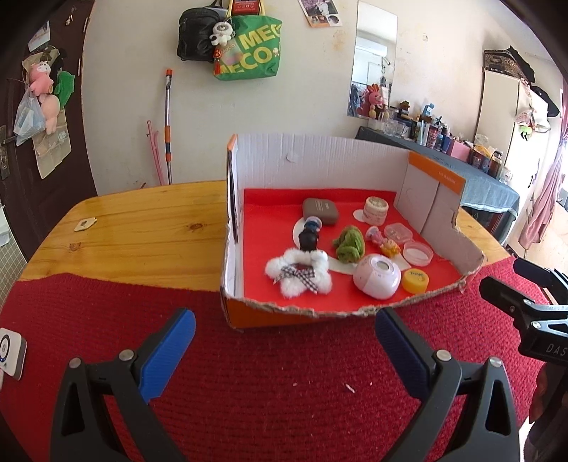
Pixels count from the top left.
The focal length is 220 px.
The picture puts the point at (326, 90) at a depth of one hundred one centimetres.
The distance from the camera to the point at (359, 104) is one hundred seven centimetres.
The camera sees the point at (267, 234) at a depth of twenty-six centimetres.
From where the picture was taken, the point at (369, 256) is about twenty centimetres away.
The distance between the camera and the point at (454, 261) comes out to twenty-two centimetres.
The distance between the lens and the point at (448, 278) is twenty centimetres.
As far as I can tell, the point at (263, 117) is one hundred seven centimetres from the camera.
